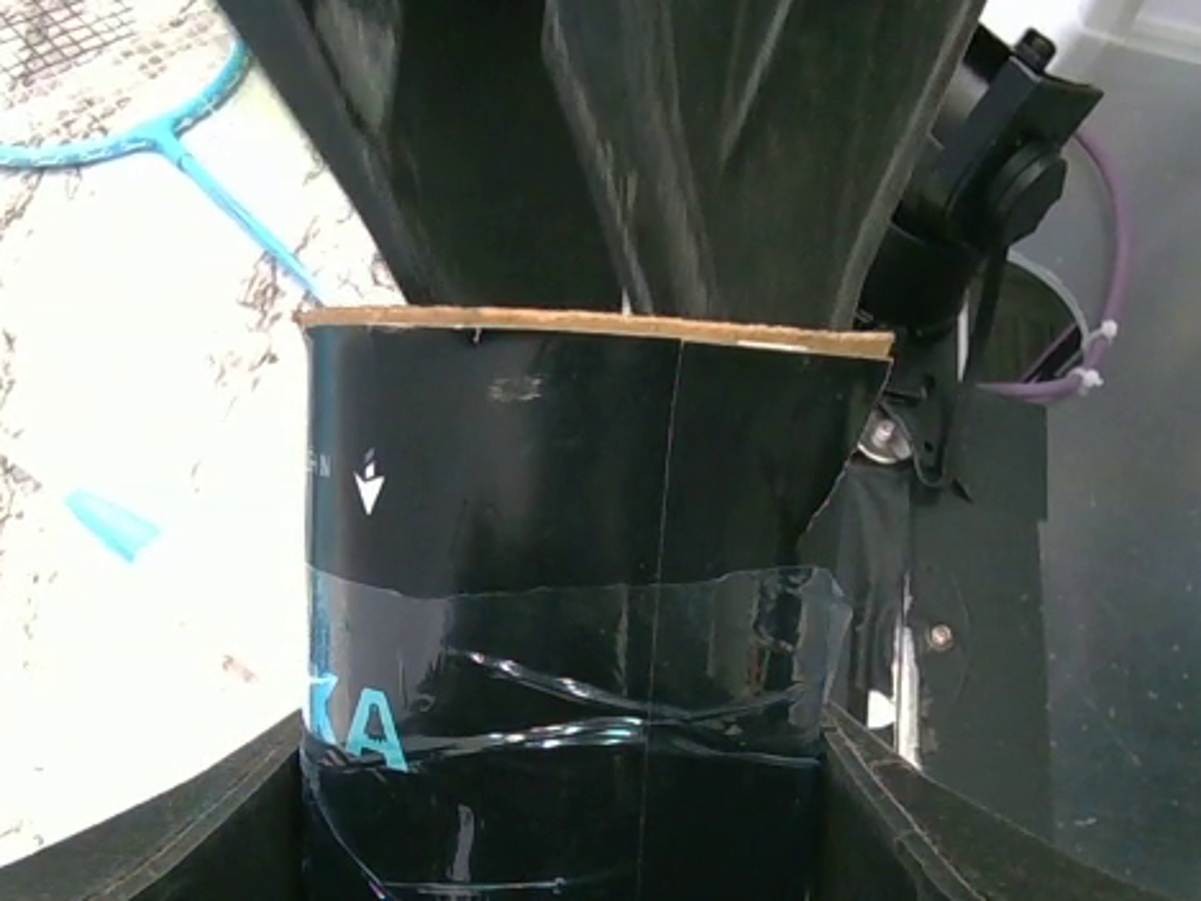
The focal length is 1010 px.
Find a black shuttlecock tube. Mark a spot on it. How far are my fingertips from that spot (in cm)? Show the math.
Where the fingertips would meet: pixel (570, 727), depth ≈ 14.9 cm
Black shuttlecock tube: pixel (574, 641), depth ≈ 9.5 cm
Forward = object depth - fingertip depth = 9.5 - 14.9 = -5.4 cm
Right of the fingertips ≈ 0.3 cm
Down from the fingertips ≈ -1.5 cm
Distance = sqrt(forward^2 + right^2 + down^2) = sqrt((-5.4)^2 + 0.3^2 + (-1.5)^2) = 5.6 cm
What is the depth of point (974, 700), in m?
0.40
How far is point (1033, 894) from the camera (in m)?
0.08
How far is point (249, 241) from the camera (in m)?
0.46
